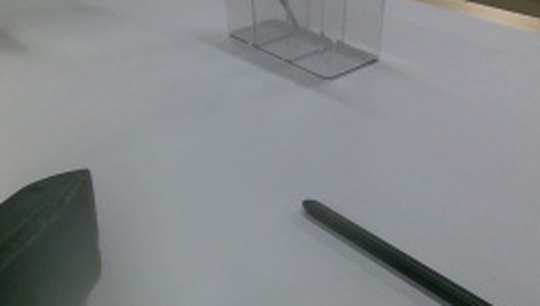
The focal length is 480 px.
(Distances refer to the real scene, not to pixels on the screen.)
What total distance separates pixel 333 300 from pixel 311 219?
0.154 feet

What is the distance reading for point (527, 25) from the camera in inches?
18.45

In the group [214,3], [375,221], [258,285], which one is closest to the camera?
[258,285]

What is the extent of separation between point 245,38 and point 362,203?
0.705ft

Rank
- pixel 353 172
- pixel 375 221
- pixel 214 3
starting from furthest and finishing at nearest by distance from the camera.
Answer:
pixel 214 3 → pixel 353 172 → pixel 375 221

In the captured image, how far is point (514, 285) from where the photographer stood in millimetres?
183

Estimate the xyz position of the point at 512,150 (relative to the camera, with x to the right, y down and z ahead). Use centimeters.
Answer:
(13.1, -0.1, 25.6)

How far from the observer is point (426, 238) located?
207 millimetres

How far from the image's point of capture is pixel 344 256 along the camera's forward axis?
0.659 ft

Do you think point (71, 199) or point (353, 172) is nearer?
point (71, 199)

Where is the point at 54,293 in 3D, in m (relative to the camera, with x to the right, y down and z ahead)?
(-0.031, 0.020, 0.068)

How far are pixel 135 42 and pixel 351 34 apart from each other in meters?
0.192

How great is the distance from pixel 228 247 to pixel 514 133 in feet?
0.583

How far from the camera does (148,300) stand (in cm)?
18.9

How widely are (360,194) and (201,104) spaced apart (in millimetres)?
134

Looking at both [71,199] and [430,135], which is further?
[430,135]

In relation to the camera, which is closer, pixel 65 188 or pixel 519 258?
pixel 65 188

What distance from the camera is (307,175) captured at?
0.249 m

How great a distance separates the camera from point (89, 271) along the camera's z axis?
0.079m

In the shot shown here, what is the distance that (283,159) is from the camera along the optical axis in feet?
0.858

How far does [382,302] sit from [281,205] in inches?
2.73

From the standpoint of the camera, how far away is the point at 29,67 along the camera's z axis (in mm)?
385

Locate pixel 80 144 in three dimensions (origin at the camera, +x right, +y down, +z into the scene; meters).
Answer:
(-0.112, -0.005, 0.285)
